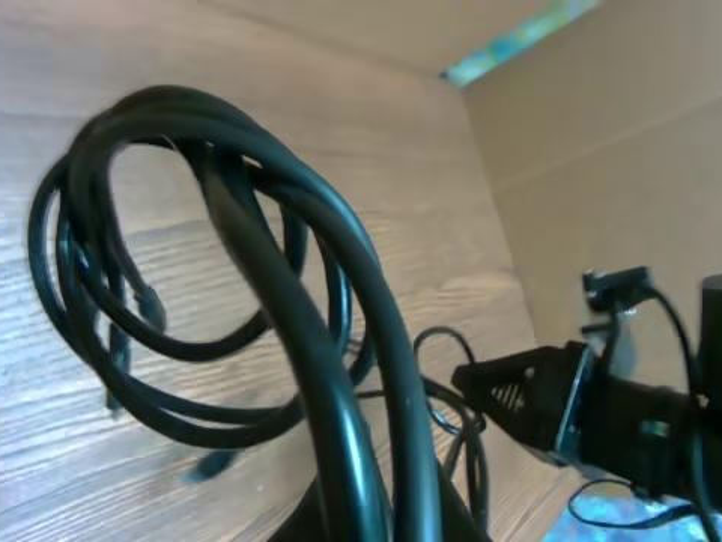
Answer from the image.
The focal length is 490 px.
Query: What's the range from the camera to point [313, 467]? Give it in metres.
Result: 0.499
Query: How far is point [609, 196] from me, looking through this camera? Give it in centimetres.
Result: 77.5
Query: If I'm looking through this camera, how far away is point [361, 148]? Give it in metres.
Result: 0.686
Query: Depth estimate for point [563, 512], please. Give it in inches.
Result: 31.9
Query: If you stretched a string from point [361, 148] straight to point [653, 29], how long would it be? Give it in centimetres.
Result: 47.5
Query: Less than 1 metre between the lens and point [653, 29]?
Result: Yes
